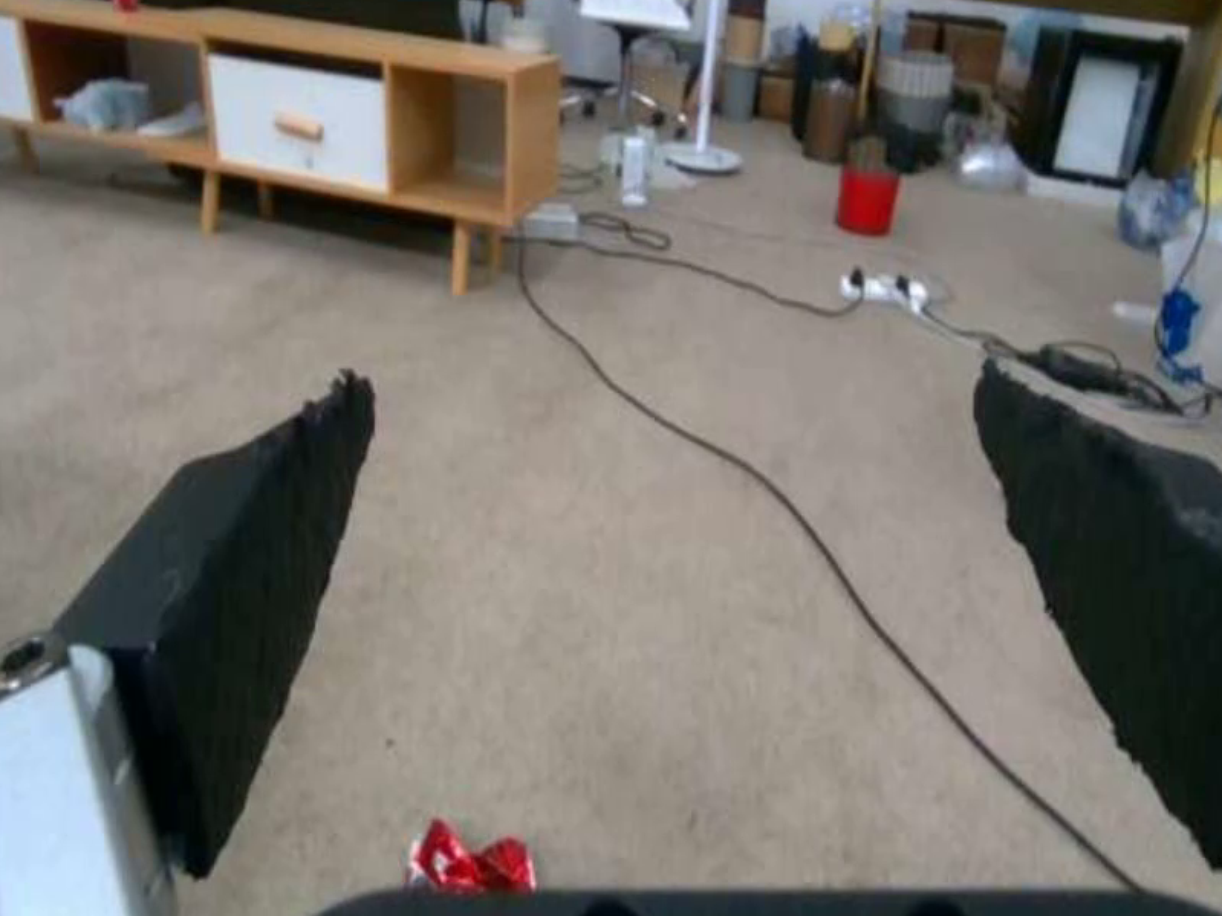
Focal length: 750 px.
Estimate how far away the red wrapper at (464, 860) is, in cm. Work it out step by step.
Physical size ≈ 10.4 cm
Opposite edges: (412, 847), (535, 878)
Size in pixels = √((535 − 412)² + (878 − 847)²) = 127 px
Depth = focal length × physical size ÷ size in pixels = 750 × 10.4 ÷ 127 = 61.4 cm
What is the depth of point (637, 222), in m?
2.243
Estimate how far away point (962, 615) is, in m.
0.986
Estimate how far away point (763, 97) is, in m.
3.997
